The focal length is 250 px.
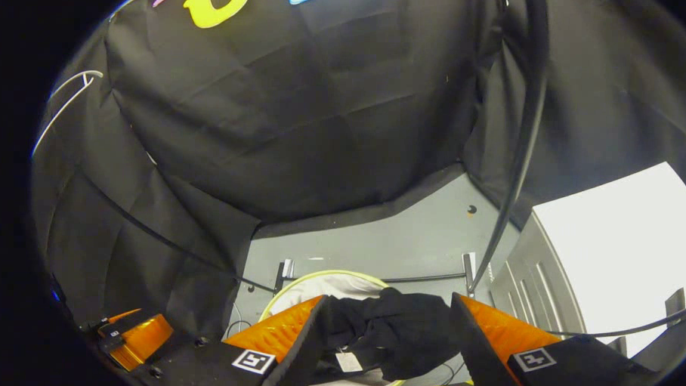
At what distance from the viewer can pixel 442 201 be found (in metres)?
1.067

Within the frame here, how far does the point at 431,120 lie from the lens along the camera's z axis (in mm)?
875

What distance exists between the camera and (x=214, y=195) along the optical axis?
1.064 m

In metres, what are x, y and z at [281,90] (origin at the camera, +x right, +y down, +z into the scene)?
(-0.238, -0.415, 0.788)

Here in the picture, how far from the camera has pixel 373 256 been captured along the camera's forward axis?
100.7 cm

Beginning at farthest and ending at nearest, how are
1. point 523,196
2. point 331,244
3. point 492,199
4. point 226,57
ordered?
point 331,244 > point 492,199 > point 523,196 > point 226,57

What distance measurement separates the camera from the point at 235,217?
1.190 metres

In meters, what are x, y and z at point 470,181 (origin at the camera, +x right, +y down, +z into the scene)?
(0.625, -0.068, 1.078)

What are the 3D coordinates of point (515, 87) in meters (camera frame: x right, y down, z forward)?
(0.598, -0.452, 0.633)

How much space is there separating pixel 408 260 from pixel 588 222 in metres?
0.752

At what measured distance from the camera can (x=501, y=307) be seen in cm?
53.2

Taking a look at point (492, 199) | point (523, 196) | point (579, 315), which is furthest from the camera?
point (492, 199)

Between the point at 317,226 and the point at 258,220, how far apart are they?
0.336 m

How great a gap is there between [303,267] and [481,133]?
1.084m

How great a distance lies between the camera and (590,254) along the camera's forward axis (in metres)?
0.202

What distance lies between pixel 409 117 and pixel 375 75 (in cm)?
23.0

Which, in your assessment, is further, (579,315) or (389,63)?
(389,63)

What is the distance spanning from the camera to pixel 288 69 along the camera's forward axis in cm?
73.5

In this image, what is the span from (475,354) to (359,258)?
0.985m

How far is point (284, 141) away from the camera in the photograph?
3.081 ft

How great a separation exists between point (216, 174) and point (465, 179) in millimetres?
1197

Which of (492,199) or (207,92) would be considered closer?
(207,92)

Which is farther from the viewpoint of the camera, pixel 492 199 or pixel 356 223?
pixel 356 223
